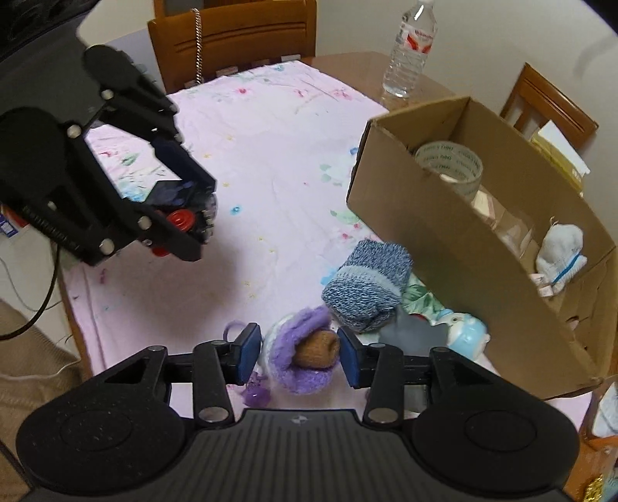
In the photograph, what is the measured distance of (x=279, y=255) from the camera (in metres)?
0.257

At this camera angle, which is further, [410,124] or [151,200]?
[410,124]

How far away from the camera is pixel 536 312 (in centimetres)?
14.9

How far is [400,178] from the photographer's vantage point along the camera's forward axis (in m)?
0.207

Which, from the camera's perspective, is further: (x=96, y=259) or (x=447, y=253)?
(x=447, y=253)

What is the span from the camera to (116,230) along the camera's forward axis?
0.108 m

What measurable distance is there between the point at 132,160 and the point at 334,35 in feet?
5.296

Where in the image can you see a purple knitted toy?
(297, 359)

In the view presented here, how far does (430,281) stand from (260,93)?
0.368m

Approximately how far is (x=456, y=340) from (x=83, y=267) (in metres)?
0.341

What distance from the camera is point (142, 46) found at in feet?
3.312

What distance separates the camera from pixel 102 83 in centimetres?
10.4

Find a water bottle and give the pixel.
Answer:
(411, 46)

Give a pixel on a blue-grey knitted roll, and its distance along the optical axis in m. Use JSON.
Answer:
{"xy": [367, 285], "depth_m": 0.201}

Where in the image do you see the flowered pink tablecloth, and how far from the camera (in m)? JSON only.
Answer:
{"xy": [270, 162], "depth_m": 0.313}

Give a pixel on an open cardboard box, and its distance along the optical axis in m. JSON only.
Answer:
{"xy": [432, 231], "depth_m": 0.207}

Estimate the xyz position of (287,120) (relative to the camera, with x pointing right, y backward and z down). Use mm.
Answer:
(-16, -358, -196)

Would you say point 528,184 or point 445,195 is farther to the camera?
point 528,184

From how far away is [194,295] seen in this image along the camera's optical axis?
230 millimetres

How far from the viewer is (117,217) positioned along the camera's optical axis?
106mm

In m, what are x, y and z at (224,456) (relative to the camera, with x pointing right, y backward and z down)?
(-0.013, -0.040, 0.033)

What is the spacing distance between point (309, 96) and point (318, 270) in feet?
0.989
